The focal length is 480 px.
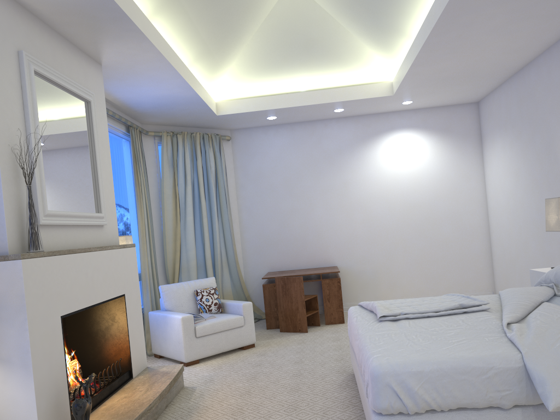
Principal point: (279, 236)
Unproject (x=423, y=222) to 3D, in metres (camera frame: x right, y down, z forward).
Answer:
(1.83, -0.17, 6.19)

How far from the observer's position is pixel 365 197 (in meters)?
6.24

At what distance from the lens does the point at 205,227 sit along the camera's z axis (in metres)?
5.89

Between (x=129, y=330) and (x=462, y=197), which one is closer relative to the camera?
(x=129, y=330)

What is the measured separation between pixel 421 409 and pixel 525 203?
12.1ft

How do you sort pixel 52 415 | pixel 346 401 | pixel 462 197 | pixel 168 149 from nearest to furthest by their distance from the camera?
pixel 52 415
pixel 346 401
pixel 168 149
pixel 462 197

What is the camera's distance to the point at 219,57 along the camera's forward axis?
191 inches

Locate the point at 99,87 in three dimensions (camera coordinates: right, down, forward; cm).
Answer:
(-134, -110, 360)

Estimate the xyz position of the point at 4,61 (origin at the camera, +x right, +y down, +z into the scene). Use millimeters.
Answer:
(-1408, -893, 2477)

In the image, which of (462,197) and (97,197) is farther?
(462,197)

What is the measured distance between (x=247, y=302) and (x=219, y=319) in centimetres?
37

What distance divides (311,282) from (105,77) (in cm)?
354

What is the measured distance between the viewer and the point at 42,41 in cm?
286

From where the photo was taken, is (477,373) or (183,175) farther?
(183,175)

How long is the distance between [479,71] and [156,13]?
10.3 ft

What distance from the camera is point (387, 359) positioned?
7.10 feet

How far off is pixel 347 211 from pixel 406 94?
1613 mm

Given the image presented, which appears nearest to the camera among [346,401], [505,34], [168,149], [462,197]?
[346,401]

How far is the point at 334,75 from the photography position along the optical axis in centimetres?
541

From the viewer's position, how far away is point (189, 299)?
15.8 feet

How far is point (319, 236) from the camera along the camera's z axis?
629cm

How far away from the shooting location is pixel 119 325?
346cm

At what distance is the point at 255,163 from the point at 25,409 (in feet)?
14.7
